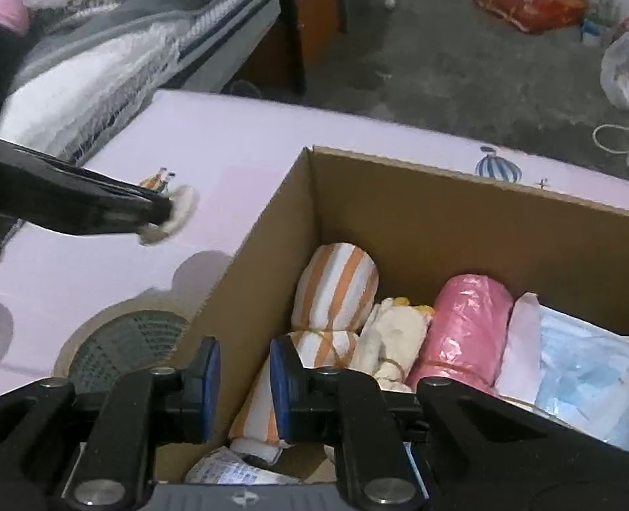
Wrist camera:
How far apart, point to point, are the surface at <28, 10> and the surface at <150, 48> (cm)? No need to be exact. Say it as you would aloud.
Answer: twenty-five centimetres
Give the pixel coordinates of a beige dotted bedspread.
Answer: beige dotted bedspread not found
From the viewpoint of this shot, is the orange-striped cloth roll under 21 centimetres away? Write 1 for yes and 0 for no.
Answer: 0
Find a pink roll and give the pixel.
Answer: <467, 333>
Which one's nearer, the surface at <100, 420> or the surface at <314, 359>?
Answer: the surface at <100, 420>
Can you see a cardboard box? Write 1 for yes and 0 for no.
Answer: 1
